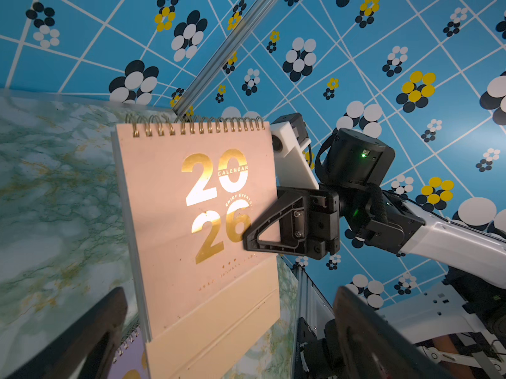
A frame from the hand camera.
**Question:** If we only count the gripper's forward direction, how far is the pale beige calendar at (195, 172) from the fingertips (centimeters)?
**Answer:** 8.3

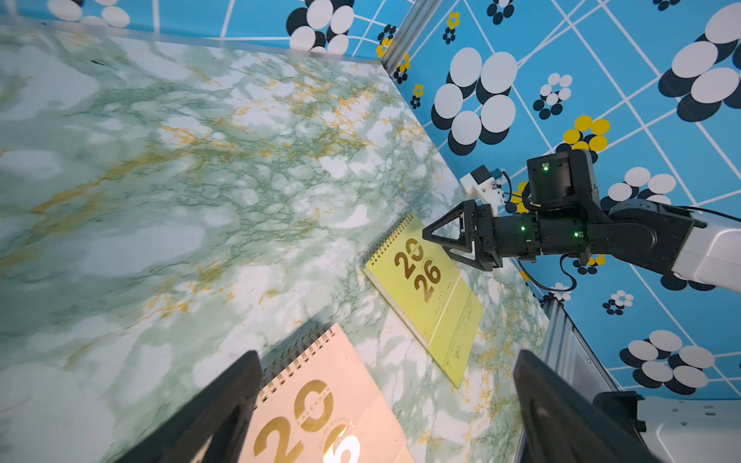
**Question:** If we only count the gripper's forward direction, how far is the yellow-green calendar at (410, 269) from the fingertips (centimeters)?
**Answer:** 26.0

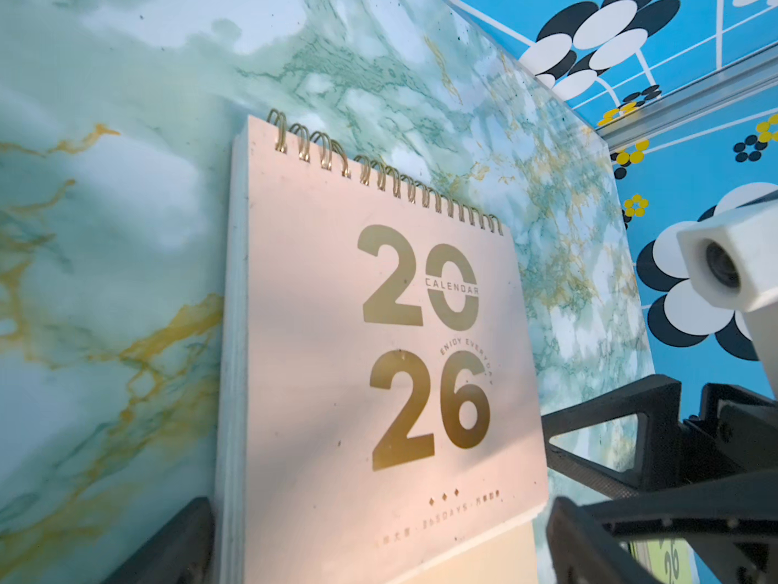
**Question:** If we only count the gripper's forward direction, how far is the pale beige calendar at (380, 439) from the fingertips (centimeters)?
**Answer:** 3.1

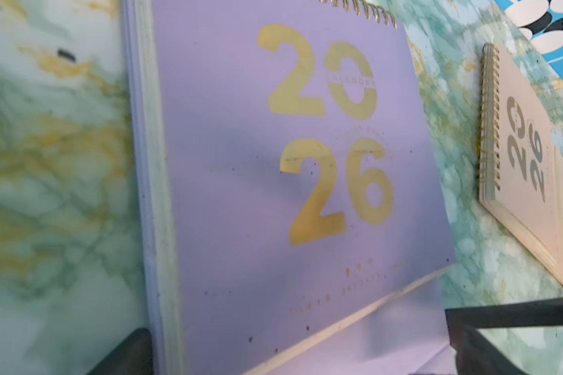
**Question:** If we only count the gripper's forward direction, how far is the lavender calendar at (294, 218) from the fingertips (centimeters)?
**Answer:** 4.3

